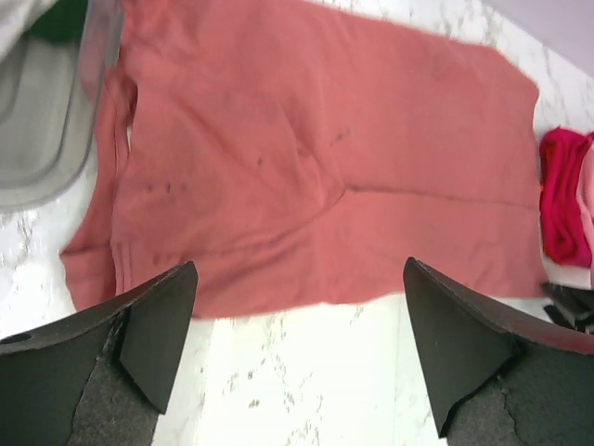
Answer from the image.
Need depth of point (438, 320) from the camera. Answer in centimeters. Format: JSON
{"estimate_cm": 11.1}
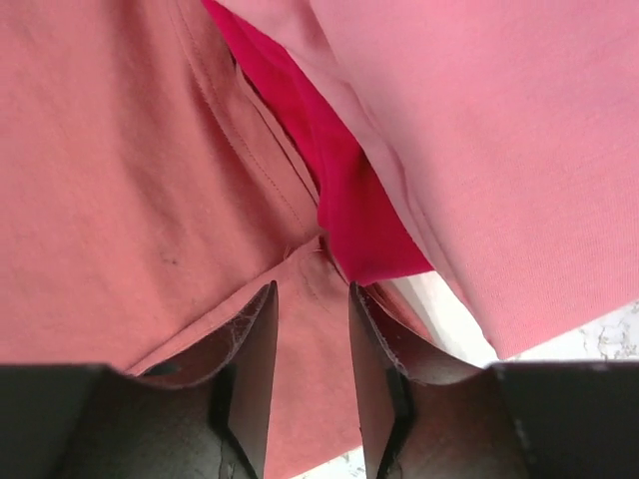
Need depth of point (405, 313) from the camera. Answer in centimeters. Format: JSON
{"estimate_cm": 20.5}
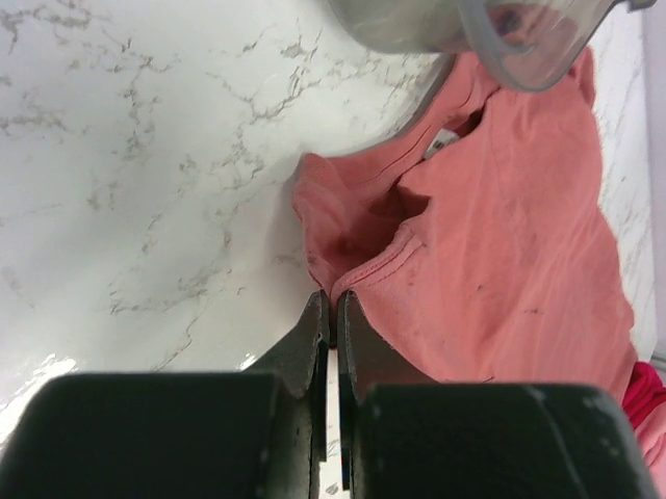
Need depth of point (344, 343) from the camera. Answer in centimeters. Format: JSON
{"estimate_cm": 9.5}
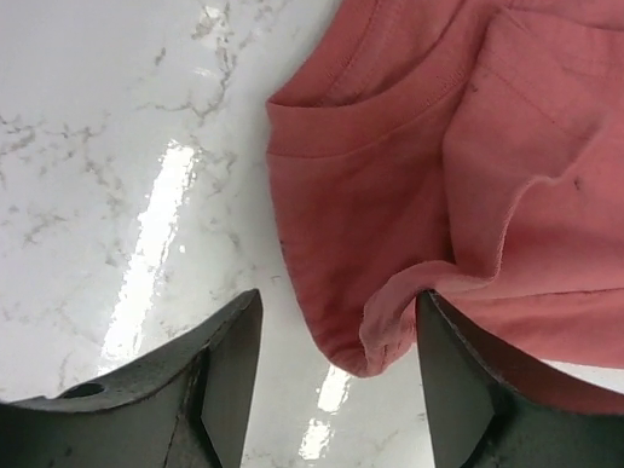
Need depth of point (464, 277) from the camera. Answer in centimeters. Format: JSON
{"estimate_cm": 17.2}
